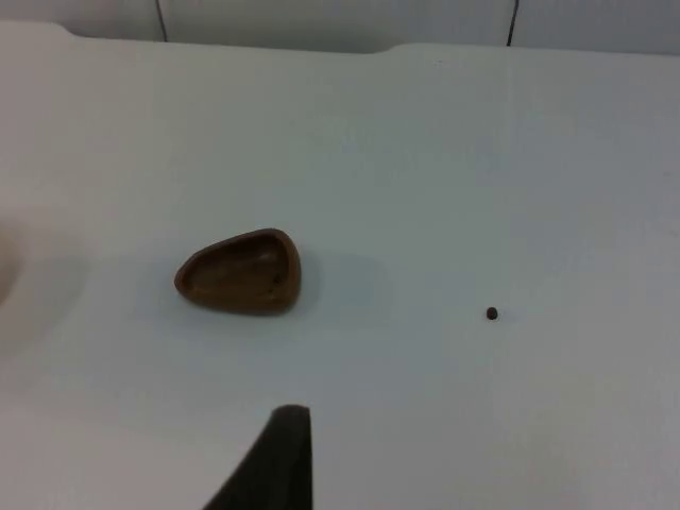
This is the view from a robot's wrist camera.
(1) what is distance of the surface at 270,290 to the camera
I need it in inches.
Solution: 19.0 in
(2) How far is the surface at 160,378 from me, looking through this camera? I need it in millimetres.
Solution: 448 mm
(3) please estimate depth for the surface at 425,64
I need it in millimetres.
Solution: 703 mm
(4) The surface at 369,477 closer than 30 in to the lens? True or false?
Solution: true
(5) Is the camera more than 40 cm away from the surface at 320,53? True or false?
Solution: true
